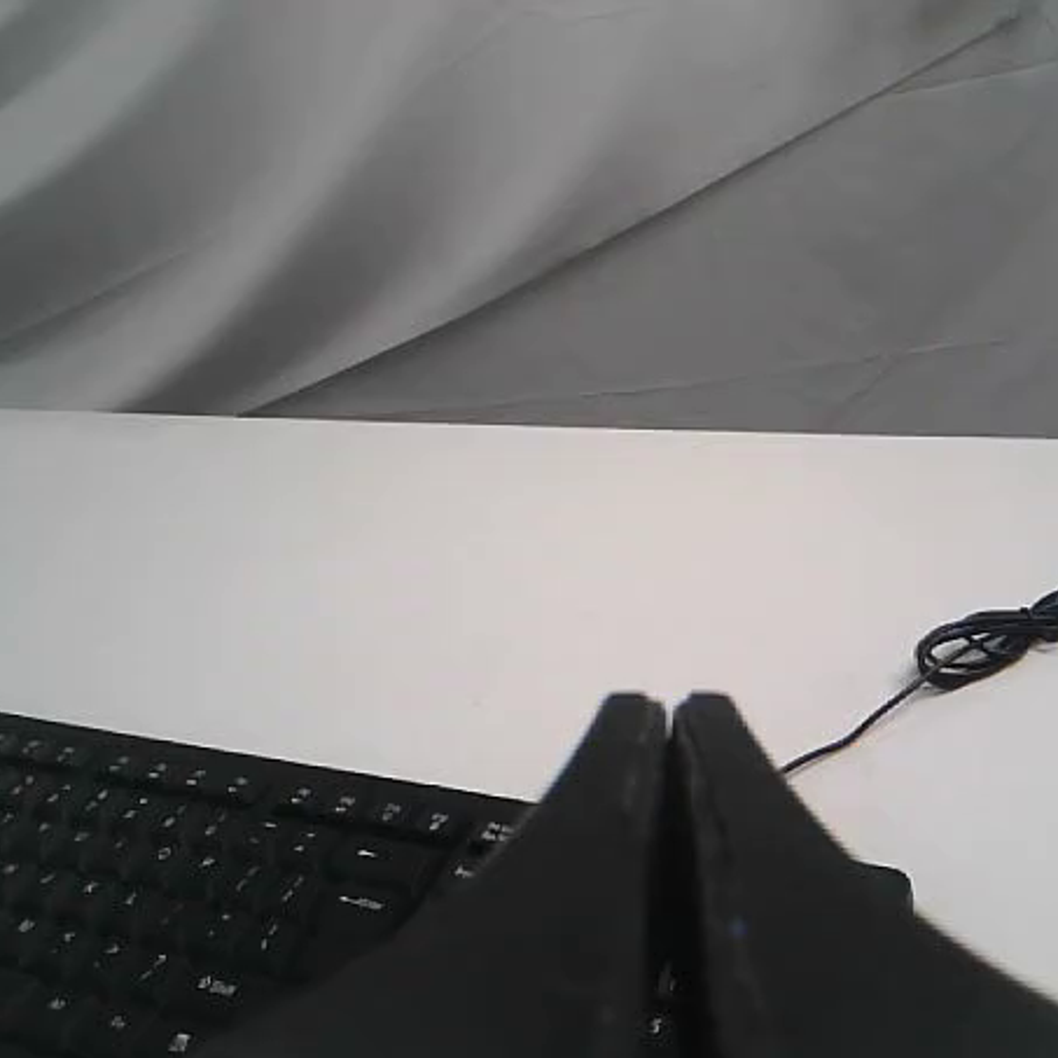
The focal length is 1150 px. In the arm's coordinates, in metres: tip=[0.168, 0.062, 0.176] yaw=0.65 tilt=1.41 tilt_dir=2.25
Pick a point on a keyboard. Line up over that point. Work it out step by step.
Keyboard: pixel (117, 867)
Going straight down, the gripper lands: below the picture
Gap right in the picture ≈ -0.202 m
Gap up in the picture ≈ 0.192 m
Picture right, in the arm's axes = (cos(yaw), sin(yaw)) = (cos(0.65), sin(0.65)) = (0.796, 0.605)
Picture up, in the arm's axes = (-sin(yaw), cos(yaw)) = (-0.605, 0.796)
Move = gap right × picture right + gap up × picture up = -0.202 × (0.796, 0.605) + 0.192 × (-0.605, 0.796) = (-0.277, 0.031) m
Target = tip + move = (0.168, 0.062) + (-0.277, 0.031) = (-0.109, 0.093) m
Length of the move = √((-0.277)² + 0.031²) = 0.279 m
Lined up to begin with (within 0.02 m)? 0.279 ≥ 0.02, so no
